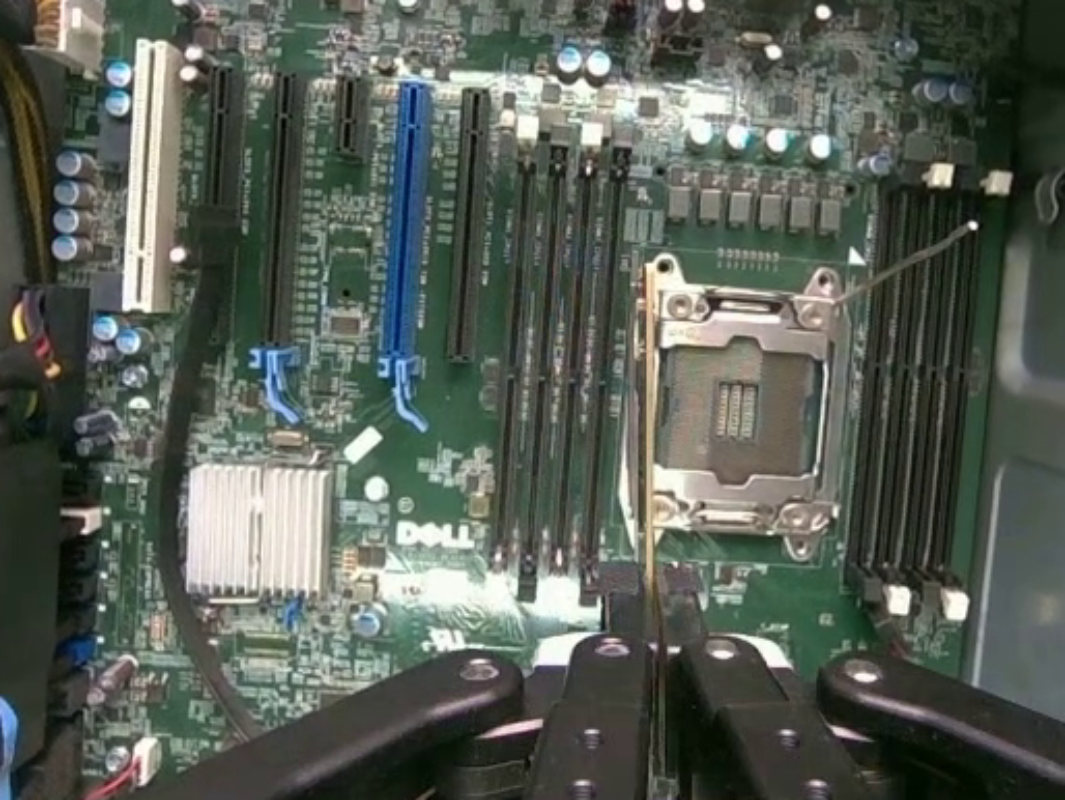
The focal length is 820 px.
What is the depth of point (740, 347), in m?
0.280
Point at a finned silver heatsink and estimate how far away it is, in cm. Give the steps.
Pixel: (257, 521)
Edge pixels: (189, 529), (328, 529)
Span in pixels = 328 - 189 = 139 px
Physical span ≈ 4.5 cm
Depth = focal length · physical span / span in pixels = 820 · 4.5 / 139 = 26.5 cm
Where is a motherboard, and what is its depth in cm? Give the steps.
Pixel: (461, 158)
Edge pixels: (93, 352), (992, 345)
Span in pixels = √((992 - 93)² + (352 - 345)²) = 899 px
Physical span ≈ 30.4 cm
Depth = focal length · physical span / span in pixels = 820 · 30.4 / 899 = 27.7 cm
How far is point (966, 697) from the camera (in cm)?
9.5
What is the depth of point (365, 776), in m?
0.084
